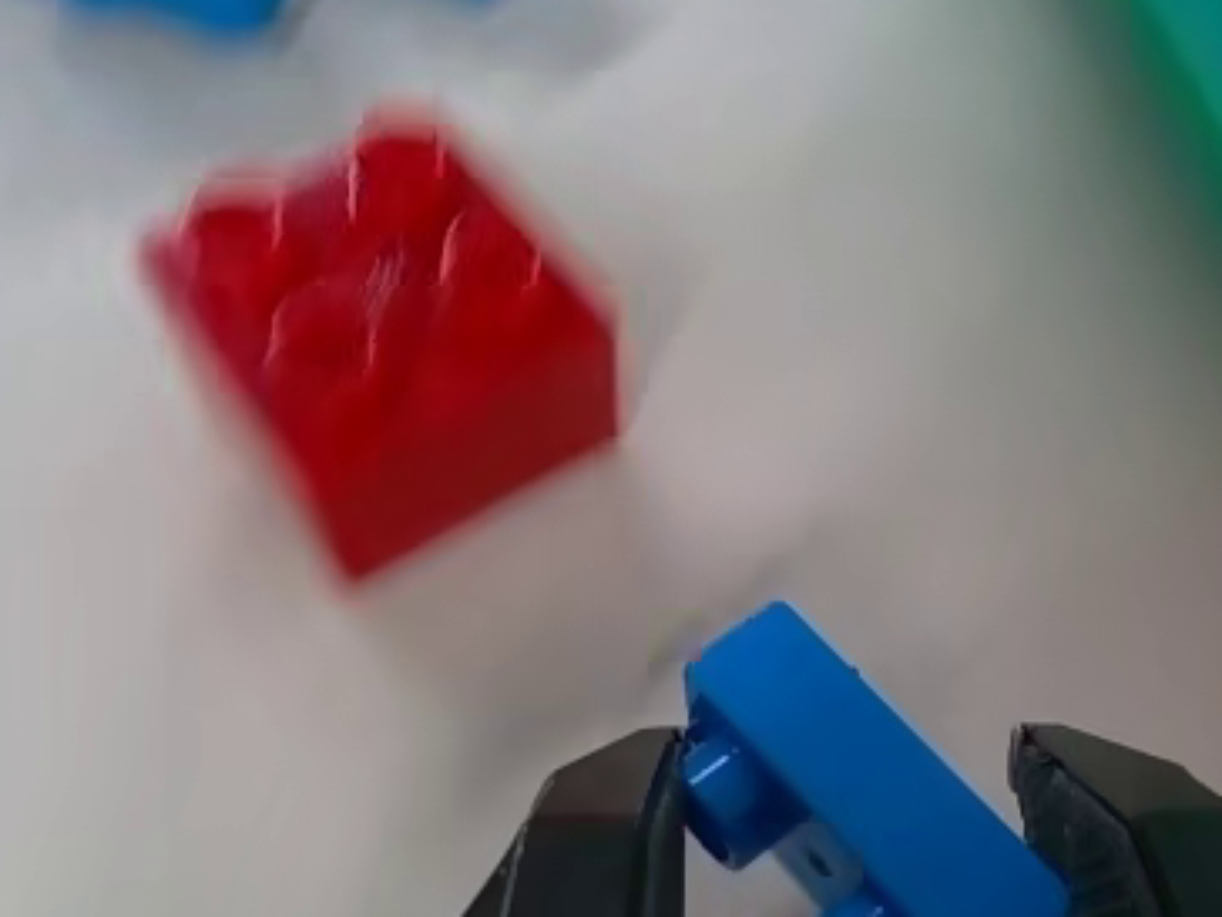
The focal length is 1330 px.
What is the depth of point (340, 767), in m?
0.124
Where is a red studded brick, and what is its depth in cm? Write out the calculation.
Position in the image: (394, 330)
Edges: (293, 172), (505, 495)
Size in pixels = √((505 − 293)² + (495 − 172)²) = 386 px
Physical size ≈ 3.4 cm
Depth = focal length × physical size / size in pixels = 1330 × 3.4 / 386 = 11.7 cm
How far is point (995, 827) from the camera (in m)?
0.089
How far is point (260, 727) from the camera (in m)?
0.126
